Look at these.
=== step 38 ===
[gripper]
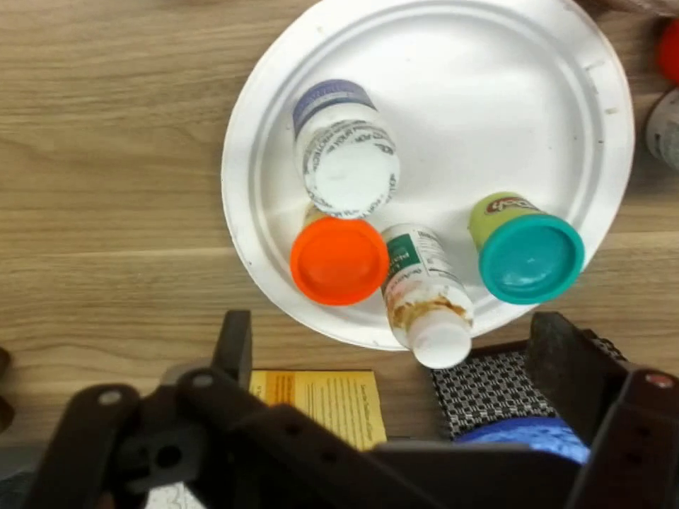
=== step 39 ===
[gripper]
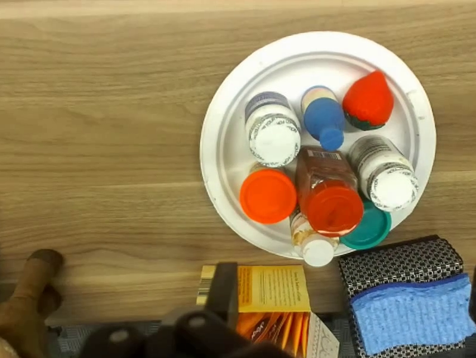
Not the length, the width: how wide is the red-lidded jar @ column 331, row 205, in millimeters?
Approx. 50 millimeters.
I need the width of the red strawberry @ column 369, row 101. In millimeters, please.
Approx. 41 millimeters.
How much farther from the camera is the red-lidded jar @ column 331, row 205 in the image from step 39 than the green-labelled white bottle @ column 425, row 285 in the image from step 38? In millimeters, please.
91 millimeters.
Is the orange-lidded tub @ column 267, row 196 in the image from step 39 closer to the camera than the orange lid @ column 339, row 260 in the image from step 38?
Nope.
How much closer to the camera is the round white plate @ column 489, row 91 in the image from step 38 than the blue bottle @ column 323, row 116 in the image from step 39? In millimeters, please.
72 millimeters.
